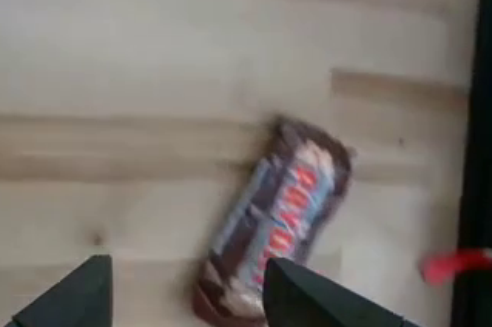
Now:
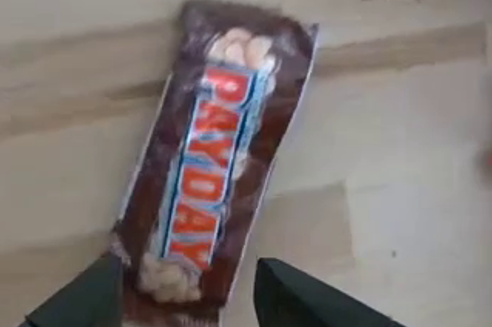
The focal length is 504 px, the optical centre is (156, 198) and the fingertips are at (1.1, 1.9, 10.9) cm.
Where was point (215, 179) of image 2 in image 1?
[288, 238]
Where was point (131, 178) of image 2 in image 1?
[228, 225]
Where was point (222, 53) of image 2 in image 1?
[304, 156]
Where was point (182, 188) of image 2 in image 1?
[269, 241]
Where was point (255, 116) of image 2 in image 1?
[318, 202]
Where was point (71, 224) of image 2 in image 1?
[178, 249]
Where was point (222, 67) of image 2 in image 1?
[304, 165]
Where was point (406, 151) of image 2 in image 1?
[377, 240]
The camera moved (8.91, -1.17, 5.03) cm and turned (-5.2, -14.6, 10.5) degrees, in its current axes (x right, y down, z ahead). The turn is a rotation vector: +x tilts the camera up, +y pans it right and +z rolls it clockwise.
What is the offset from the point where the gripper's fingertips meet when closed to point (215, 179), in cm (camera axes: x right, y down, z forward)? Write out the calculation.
In image 1: (288, 238)
Lens distortion: small
Without the rotation = (288, 238) rotated by (5.2, 14.6, -10.5) degrees = (439, 154)
Shift in x = 439 - 215 = 224 px
Pixels from centre = 439 - 156 = 283 px
Depth = (focal length * move right - pixels from centre * move ahead) / shift = (504 * 8.91 - 283 * 5.03) / 224 = (4490.64 - 1423.49) / 224 = 3067.15 / 224 = 13.7 cm
Right of the camera = (x - centre x) * depth / focal length = (215 - 156) * 13.7 / 504 = 1.6 cm
Down from the camera = (y - centre y) * depth / focal length = (179 - 198) * 13.7 / 504 = -0.5 cm
Offset = (right, down, depth) - fingertips = (1.6, -0.5, 13.7) - (1.1, 1.9, 10.9) = (0.5, -2.4, 2.8) cm
Is that point where the fingertips would close? no
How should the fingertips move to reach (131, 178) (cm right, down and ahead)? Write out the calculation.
In image 1: (228, 225)
Lens distortion: small
Without the rotation = (228, 225) rotated by (5.2, 14.6, -10.5) degrees = (366, 153)
Shift in x = 366 - 131 = 235 px
Pixels from centre = 366 - 156 = 210 px
Depth = (focal length * move right - pixels from centre * move ahead) / shift = (504 * 8.91 - 210 * 5.03) / 235 = (4490.64 - 1056.3) / 235 = 3434.34 / 235 = 14.6 cm
Right of the camera = (x - centre x) * depth / focal length = (131 - 156) * 14.6 / 504 = -0.7 cm
Down from the camera = (y - centre y) * depth / focal length = (178 - 198) * 14.6 / 504 = -0.6 cm
Offset = (right, down, depth) - fingertips = (-0.7, -0.6, 14.6) - (1.1, 1.9, 10.9) = (-1.8, -2.5, 3.7) cm
Is that point where the fingertips would close? no
